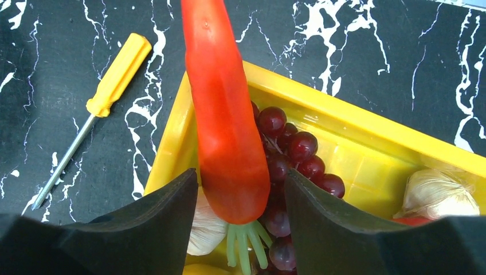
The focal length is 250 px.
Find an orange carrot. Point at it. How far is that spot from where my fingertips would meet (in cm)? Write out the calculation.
Where the fingertips would meet: at (240, 171), depth ≈ 14.9 cm
Orange carrot: at (227, 115), depth ≈ 11.4 cm
Forward = object depth − fingertip depth = 11.4 − 14.9 = -3.5 cm
Right of the fingertips ≈ -0.6 cm
Down from the fingertips ≈ -3.0 cm
Straight-line distance = √(forward² + right² + down²) = √((-3.5)² + (-0.6)² + (-3.0)²) = 4.6 cm
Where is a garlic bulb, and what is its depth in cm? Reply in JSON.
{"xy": [438, 195], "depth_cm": 17.4}
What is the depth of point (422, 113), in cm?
21.1
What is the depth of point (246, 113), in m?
0.119
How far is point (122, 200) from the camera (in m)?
0.205
